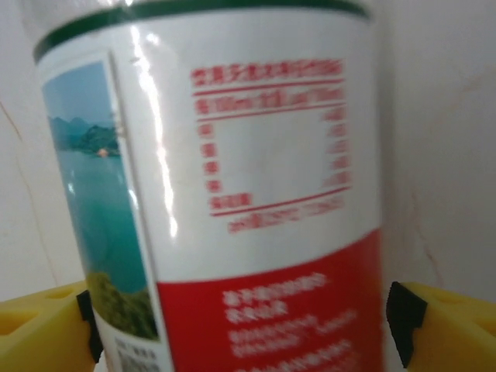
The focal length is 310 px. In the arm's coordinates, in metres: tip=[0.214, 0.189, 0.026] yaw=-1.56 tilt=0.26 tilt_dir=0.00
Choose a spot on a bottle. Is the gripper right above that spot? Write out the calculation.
Bottle: at (238, 284)
Spot straight below the gripper: (250, 272)
Error right in the image: about -0.002 m
Error up in the image: about 0.028 m (measured parallel to the ground, though from here the point appears below the landing spot)
Image right, in the arm's axes = (cos(yaw), sin(yaw)) = (cos(-1.56), sin(-1.56)) = (0.011, -1.000)
Image up, in the arm's axes = (-sin(yaw), cos(yaw)) = (1.000, 0.011)
Move = error right * image right + error up * image up = -0.002 * (0.011, -1.000) + 0.028 * (1.000, 0.011) = (0.028, 0.002) m
Target = tip + move = (0.214, 0.189) + (0.028, 0.002) = (0.242, 0.191) m
Distance to move = sqrt(0.028^2 + 0.002^2) = 0.028 m
Lined up (within 0.02 m)? 0.028 >= 0.02, so no
